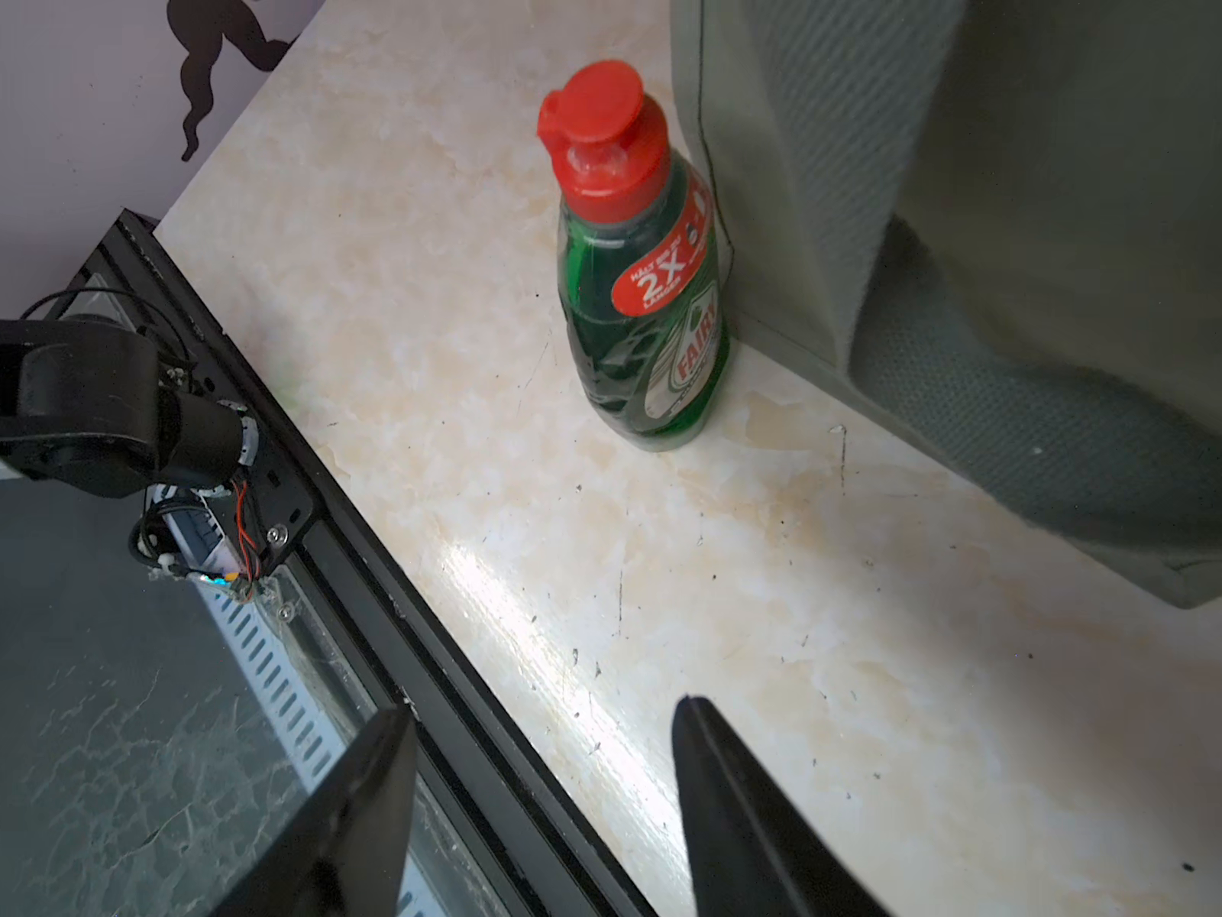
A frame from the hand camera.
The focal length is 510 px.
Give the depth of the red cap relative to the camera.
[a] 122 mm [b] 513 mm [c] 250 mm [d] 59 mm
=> [a] 122 mm
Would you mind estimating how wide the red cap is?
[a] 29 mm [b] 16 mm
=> [a] 29 mm
